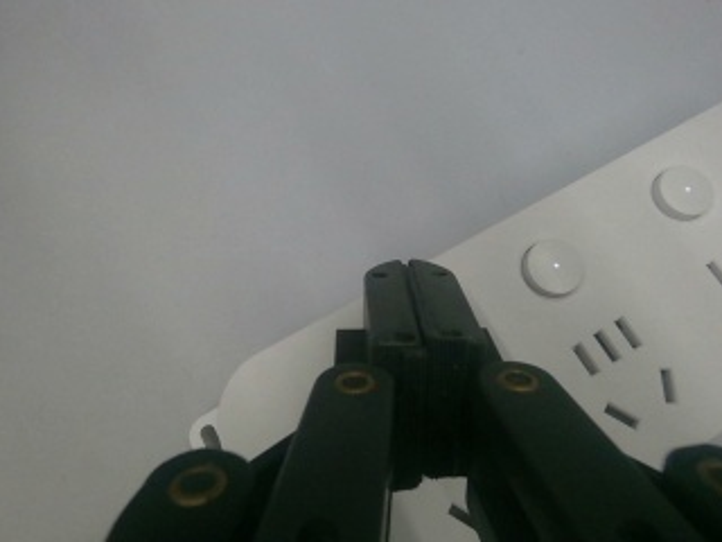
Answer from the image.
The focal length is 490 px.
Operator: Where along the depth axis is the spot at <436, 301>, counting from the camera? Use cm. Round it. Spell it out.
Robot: eight centimetres
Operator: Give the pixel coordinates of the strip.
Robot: <666, 306>
